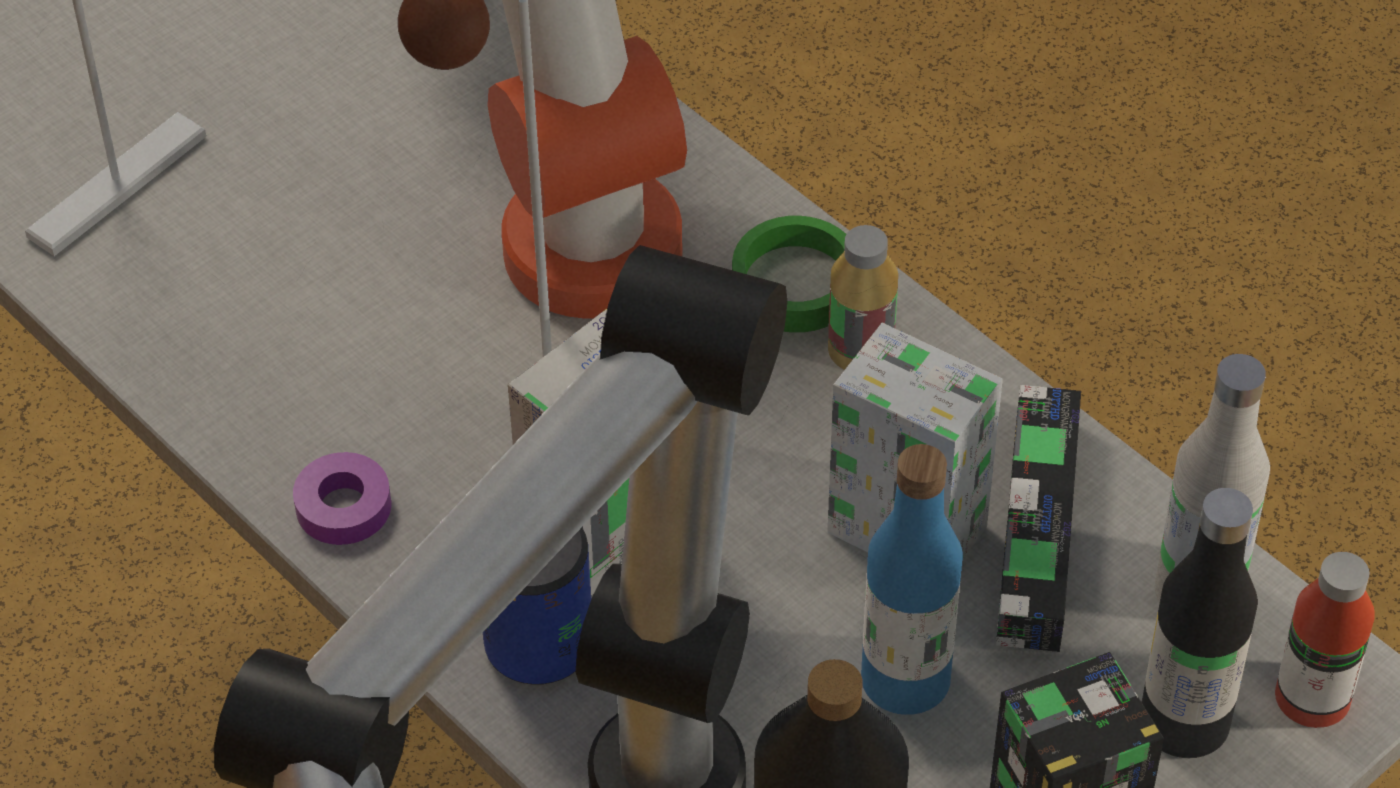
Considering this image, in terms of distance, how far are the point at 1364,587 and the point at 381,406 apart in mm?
711

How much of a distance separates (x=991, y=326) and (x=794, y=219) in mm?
1132

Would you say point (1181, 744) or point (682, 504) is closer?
point (682, 504)

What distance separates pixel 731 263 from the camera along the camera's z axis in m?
2.32

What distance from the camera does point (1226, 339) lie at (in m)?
3.40

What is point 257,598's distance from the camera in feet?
10.47

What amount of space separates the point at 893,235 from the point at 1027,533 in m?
1.42

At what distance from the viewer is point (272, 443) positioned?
7.264ft

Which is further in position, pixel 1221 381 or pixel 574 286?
pixel 574 286

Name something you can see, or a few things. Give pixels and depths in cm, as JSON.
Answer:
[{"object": "bottle", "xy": [1326, 643], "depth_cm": 198.3}]

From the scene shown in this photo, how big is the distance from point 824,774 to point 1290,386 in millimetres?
1744

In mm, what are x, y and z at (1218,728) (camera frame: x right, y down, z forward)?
(336, 217, 2022)

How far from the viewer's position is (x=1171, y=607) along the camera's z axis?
194.2cm

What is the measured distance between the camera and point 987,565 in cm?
214.1

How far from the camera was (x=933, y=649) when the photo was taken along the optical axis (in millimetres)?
2011

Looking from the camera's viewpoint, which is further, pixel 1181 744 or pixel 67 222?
pixel 67 222

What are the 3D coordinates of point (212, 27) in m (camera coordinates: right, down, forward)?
(-0.389, -0.292, 2.485)

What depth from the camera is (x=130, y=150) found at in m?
2.38
